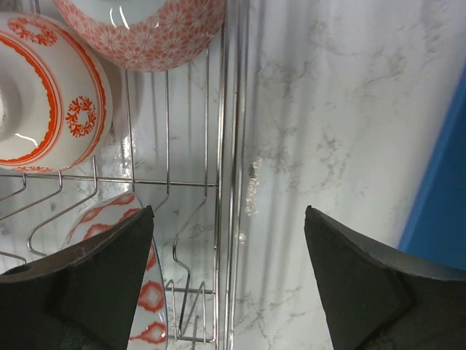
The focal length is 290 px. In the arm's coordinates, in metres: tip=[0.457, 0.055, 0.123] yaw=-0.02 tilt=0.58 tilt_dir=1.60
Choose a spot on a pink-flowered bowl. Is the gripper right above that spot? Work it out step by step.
Pink-flowered bowl: pixel (146, 36)
Going straight down, the gripper lands at: (232, 164)
Gap right in the image ≈ -0.046 m
Gap up in the image ≈ 0.092 m
Image right, in the arm's axes = (cos(yaw), sin(yaw)) = (cos(-0.02), sin(-0.02)) = (1.000, -0.020)
Image up, in the arm's axes = (-sin(yaw), cos(yaw)) = (0.020, 1.000)
Move = gap right * image right + gap up * image up = -0.046 * (1.000, -0.020) + 0.092 * (0.020, 1.000) = (-0.044, 0.093) m
New position = tip + move = (0.457, 0.055) + (-0.044, 0.093) = (0.413, 0.148) m
Length of the move = sqrt((-0.044)^2 + 0.093^2) = 0.103 m
Lined up (within 0.02 m)? 0.103 >= 0.02, so no
